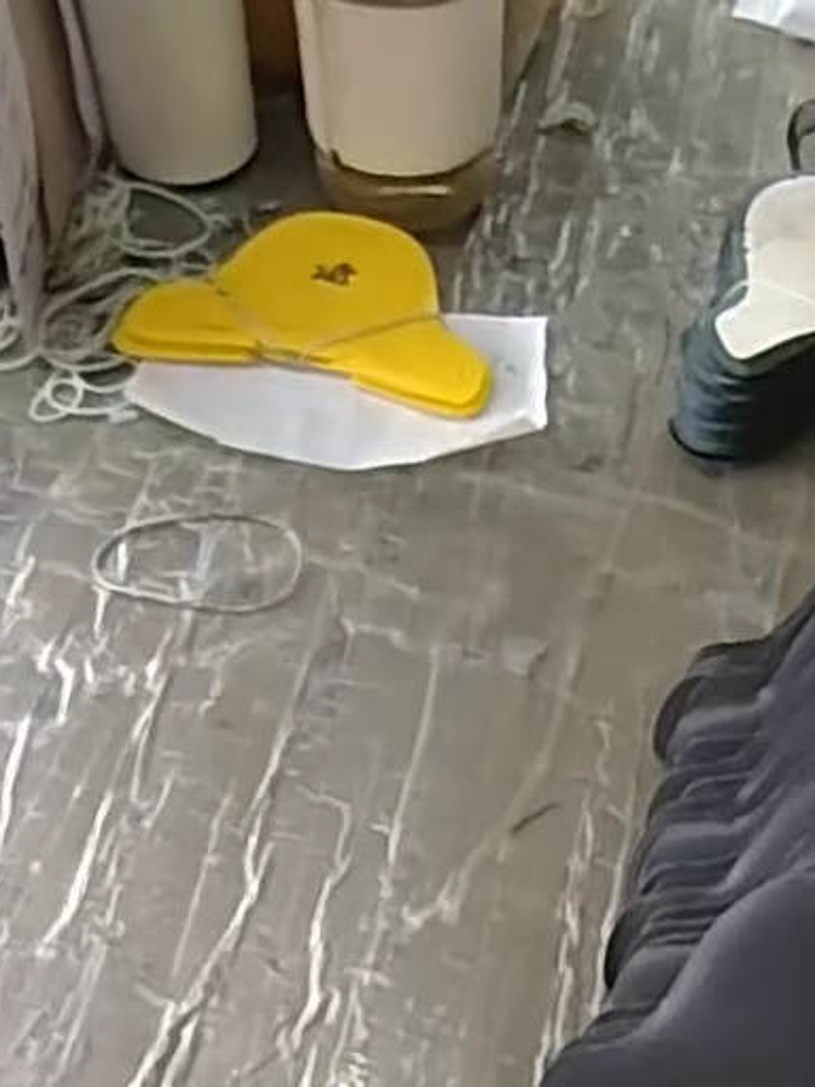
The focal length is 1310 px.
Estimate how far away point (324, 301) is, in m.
0.52
